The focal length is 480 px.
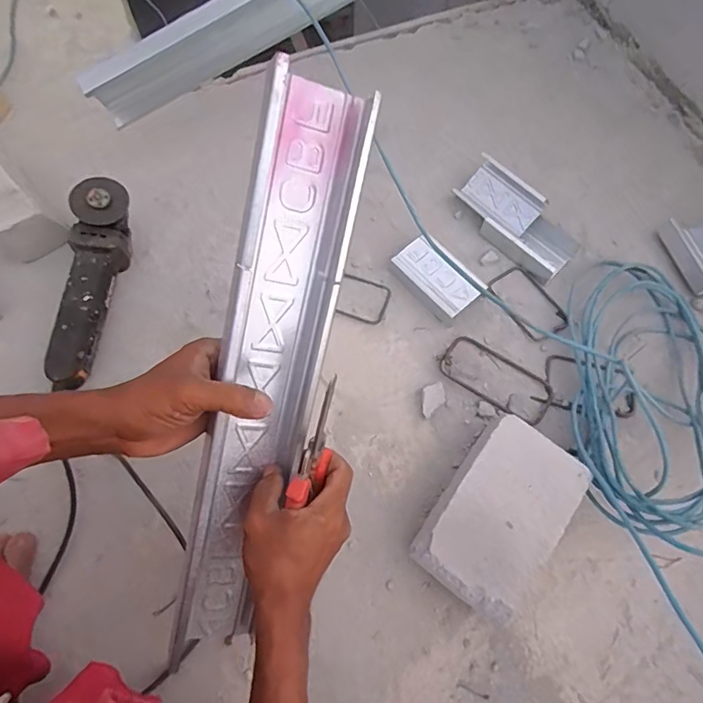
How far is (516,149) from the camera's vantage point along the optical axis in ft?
2.67

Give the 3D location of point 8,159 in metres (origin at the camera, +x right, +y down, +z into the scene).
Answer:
(-0.538, -0.302, 0.748)

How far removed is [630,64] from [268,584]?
1076 millimetres

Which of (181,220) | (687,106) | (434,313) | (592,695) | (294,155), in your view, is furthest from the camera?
(687,106)

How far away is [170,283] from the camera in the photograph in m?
0.72

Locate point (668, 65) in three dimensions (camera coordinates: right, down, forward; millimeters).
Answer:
(578, -520, 868)

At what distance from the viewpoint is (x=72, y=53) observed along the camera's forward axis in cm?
87.5

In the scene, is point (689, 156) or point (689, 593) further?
point (689, 156)

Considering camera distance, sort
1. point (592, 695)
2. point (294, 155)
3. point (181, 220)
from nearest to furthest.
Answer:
point (294, 155), point (592, 695), point (181, 220)

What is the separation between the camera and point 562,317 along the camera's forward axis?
68.0 cm

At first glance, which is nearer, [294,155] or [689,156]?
[294,155]

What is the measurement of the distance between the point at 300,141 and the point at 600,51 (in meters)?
0.87

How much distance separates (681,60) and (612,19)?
16.6cm

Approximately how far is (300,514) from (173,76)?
2.133ft

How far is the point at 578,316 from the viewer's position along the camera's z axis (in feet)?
2.22

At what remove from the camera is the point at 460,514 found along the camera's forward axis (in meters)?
0.52

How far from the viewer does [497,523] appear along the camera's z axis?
0.52m

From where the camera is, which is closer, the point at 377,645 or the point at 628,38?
the point at 377,645

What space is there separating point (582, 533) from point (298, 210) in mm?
513

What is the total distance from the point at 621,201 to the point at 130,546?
88.9 cm

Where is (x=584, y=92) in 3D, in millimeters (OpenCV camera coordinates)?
(432, -479, 883)

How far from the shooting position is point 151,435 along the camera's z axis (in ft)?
1.10

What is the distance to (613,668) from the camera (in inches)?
20.86
